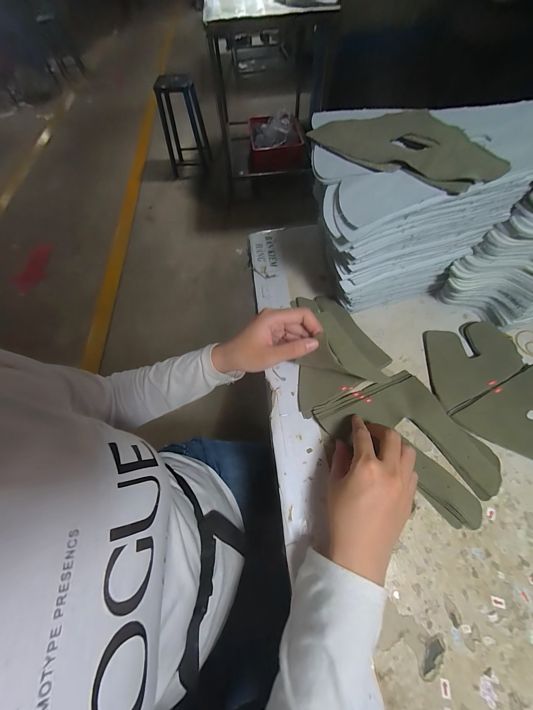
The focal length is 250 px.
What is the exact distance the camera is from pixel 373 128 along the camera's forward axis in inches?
11.16

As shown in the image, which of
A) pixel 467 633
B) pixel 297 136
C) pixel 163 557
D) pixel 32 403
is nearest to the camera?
pixel 32 403

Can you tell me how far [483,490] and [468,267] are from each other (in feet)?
0.86

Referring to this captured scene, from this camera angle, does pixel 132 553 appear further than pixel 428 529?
No

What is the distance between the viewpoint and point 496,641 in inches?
8.82

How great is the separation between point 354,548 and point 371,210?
30.0cm

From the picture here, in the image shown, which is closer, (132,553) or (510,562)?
(132,553)

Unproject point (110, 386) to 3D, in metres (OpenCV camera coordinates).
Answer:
(-0.202, 0.040, 0.327)

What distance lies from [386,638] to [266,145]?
8.716 ft

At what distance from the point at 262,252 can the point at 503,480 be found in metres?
0.47

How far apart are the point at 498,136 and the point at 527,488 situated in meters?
0.38

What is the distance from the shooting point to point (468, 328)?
363 mm

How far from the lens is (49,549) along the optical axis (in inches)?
5.57

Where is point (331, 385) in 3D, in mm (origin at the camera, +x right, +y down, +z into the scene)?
(86, 40, 334)

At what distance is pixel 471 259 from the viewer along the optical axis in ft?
1.04

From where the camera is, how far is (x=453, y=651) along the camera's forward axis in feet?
0.73

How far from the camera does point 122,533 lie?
0.17 metres

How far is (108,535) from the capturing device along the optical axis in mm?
169

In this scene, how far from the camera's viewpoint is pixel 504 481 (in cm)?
28.3

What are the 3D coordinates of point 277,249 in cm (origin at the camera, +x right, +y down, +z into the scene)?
(2.0, -19.7, 47.4)

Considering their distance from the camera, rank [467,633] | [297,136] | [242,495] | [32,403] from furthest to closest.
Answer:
1. [297,136]
2. [242,495]
3. [467,633]
4. [32,403]

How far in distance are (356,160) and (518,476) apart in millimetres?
390
